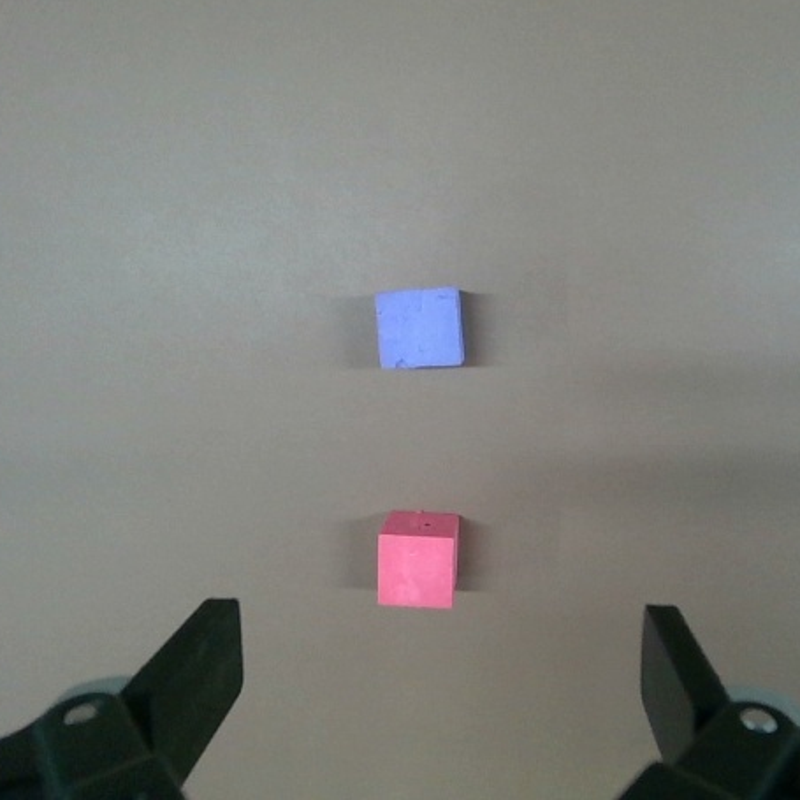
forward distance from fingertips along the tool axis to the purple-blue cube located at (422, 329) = 35.9 centimetres.
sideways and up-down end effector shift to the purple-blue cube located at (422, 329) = Left by 3.8 centimetres, up by 7.3 centimetres.
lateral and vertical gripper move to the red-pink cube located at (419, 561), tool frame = Left by 4.3 centimetres, down by 11.0 centimetres.
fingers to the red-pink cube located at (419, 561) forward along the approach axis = 36.7 centimetres.
